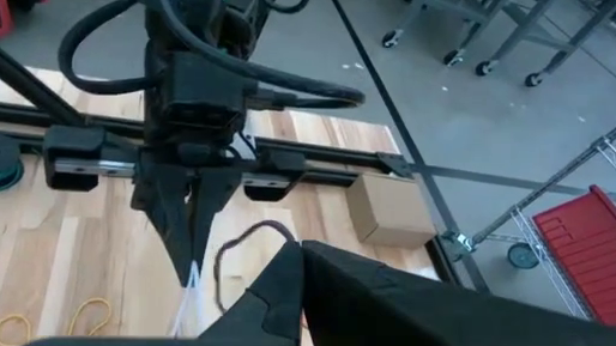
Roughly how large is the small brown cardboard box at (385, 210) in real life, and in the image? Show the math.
Physical size ≈ 12.5 cm
Edges: (348, 205), (429, 216)
Size in the image = √((429 - 348)² + (216 - 205)²) = 82 px
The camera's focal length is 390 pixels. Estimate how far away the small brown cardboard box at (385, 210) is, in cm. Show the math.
Depth = focal length × physical size / size in the image = 390 × 12.5 / 82 = 59.5 cm
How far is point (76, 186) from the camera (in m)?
0.277
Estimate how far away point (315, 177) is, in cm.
64.7
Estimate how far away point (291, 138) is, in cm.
70.0
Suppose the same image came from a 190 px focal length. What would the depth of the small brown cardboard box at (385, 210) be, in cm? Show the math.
Depth = focal length × physical size / size in the image = 190 × 12.5 / 82 = 29.0 cm
